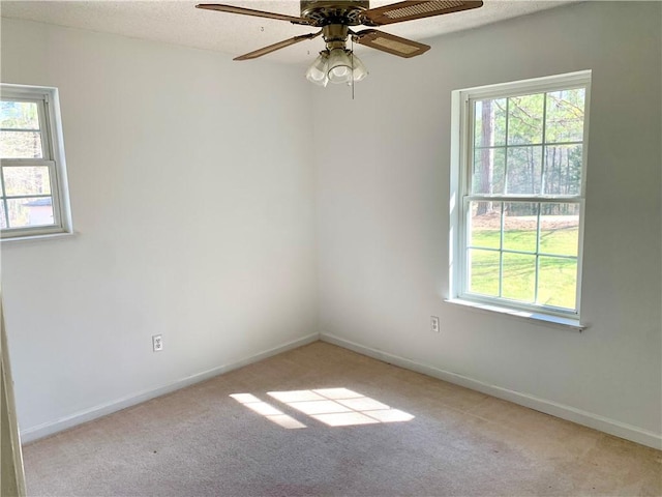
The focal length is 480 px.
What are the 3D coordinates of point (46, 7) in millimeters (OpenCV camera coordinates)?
(-1438, -1214, 2447)

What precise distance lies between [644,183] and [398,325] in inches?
76.2

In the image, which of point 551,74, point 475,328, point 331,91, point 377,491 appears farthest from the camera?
point 331,91

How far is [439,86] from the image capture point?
326cm

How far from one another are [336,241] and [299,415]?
1.56m

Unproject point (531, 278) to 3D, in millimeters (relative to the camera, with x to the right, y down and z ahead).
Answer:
(1278, 188, 3098)

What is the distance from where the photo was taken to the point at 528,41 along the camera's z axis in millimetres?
2826

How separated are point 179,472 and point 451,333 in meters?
1.98

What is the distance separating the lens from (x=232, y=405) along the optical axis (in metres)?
3.23

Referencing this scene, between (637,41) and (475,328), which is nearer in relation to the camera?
(637,41)

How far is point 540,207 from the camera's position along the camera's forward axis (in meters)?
2.99

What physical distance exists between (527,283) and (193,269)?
2.29m

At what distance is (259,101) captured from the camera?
375 centimetres

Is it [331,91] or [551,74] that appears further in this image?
[331,91]

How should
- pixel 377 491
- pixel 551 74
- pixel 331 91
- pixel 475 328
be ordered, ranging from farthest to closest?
pixel 331 91 > pixel 475 328 > pixel 551 74 > pixel 377 491

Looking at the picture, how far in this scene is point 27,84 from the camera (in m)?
2.67

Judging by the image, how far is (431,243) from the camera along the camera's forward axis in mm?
3475

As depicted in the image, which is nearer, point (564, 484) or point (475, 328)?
point (564, 484)

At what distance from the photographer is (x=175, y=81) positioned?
3271 millimetres

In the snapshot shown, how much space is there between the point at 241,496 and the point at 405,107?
8.70 ft

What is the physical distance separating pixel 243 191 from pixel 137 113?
3.10 feet

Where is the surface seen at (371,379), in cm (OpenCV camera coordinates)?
(30, 96, 357)

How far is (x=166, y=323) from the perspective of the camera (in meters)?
3.40
